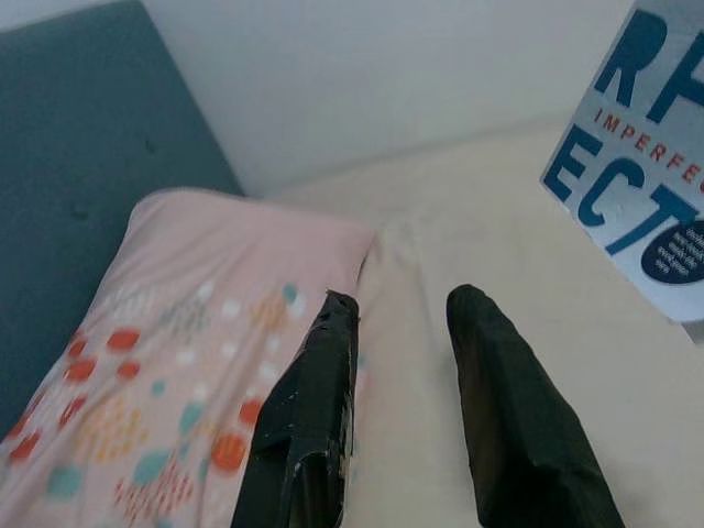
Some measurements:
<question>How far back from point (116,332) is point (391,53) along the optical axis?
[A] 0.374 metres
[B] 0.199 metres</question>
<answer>A</answer>
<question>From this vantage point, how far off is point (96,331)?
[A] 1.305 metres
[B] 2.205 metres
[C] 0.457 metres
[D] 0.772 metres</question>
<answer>C</answer>
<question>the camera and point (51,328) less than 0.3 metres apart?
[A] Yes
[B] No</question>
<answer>B</answer>
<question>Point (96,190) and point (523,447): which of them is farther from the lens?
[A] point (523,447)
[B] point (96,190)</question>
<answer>B</answer>
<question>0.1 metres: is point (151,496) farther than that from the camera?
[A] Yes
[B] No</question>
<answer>A</answer>
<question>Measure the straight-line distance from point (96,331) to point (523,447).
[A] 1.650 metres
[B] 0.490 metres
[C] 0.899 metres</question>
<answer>B</answer>
